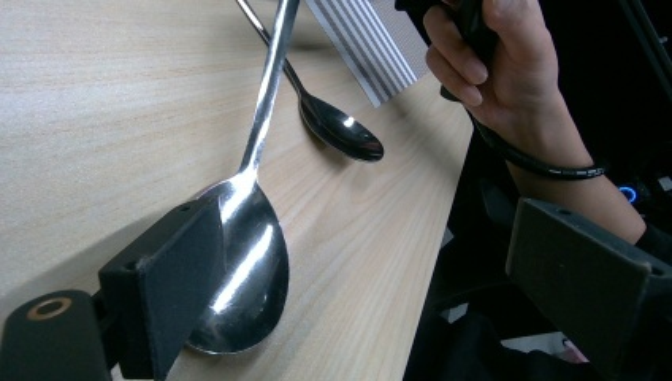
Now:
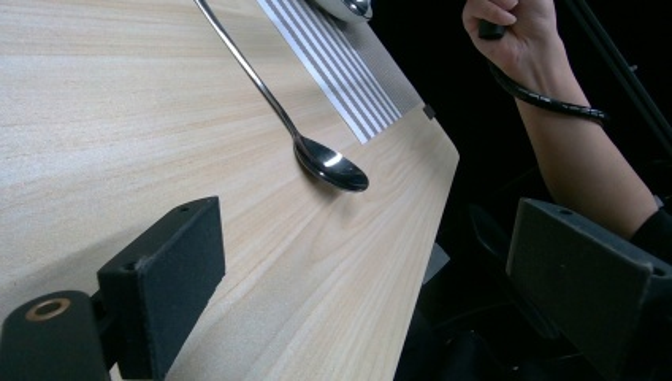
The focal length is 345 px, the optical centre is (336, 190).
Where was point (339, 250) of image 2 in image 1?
[348, 228]
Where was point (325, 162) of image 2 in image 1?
[336, 126]
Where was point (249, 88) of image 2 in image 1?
[248, 33]
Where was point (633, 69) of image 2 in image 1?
[662, 40]
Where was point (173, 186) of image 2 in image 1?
[147, 146]
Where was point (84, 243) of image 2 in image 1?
[16, 218]
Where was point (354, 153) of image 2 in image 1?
[366, 117]
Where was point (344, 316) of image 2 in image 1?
[352, 305]
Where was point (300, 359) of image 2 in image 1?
[300, 359]
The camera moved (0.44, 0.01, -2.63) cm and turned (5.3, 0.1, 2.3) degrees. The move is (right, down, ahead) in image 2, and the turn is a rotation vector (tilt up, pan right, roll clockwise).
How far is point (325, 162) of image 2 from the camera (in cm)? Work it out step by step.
Same point in image 1: (336, 126)
Lens distortion: small
With the camera's turn undone = (336, 126) rotated by (-5.3, -0.1, -2.3) degrees = (334, 159)
Shift in x = 334 - 325 = 9 px, too small to triangulate
Depth: about 19.8 cm
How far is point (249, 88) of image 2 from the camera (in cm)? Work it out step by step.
Same point in image 1: (248, 33)
Lens distortion: small
With the camera's turn undone = (248, 33) rotated by (-5.3, -0.1, -2.3) degrees = (245, 73)
Shift in y = 73 - 88 = -15 px
Pixels from centre = 73 - 190 = -117 px
Depth = (focal length * move down - pixels from centre * move ahead) / shift = (345 * 0.01 - (-117) * (-2.63)) / (-15) = (3.45 - 307.71) / (-15) = -304.26 / (-15) = 20.3 cm
